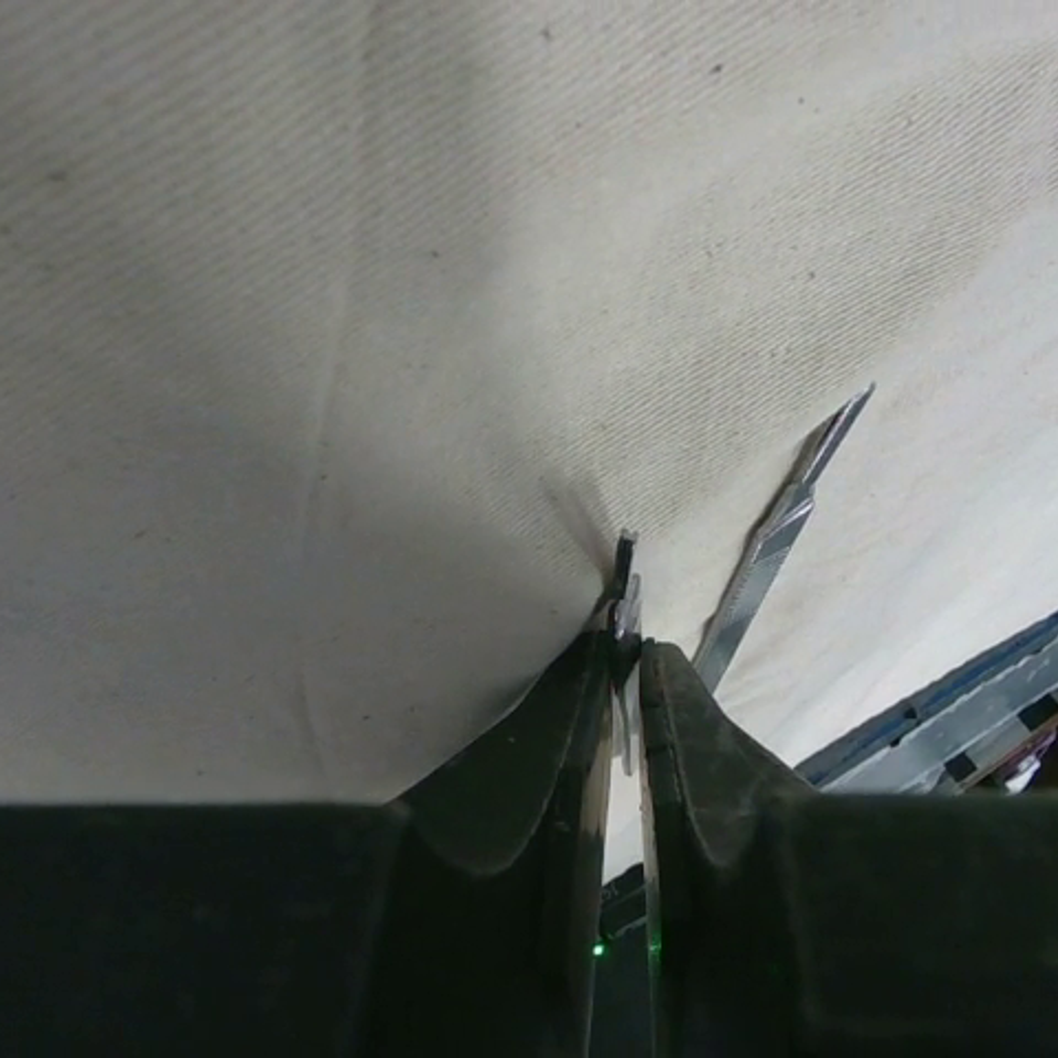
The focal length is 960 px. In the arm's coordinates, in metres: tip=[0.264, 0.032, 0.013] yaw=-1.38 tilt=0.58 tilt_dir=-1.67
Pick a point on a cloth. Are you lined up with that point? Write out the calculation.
Cloth: pixel (247, 309)
Going straight down, the gripper lands at: (613, 641)
Error right in the image: about -0.028 m
Error up in the image: about 0.092 m
Image right, in the arm's axes = (cos(yaw), sin(yaw)) = (cos(-1.38), sin(-1.38)) = (0.190, -0.982)
Image up, in the arm's axes = (-sin(yaw), cos(yaw)) = (0.982, 0.190)
Move = error right * image right + error up * image up = -0.028 * (0.190, -0.982) + 0.092 * (0.982, 0.190) = (0.085, 0.045) m
Goal = tip + move = (0.264, 0.032) + (0.085, 0.045) = (0.349, 0.077) m
Length of the move = sqrt(0.085^2 + 0.045^2) = 0.096 m
Lined up (within 0.02 m)? 0.096 >= 0.02, so no
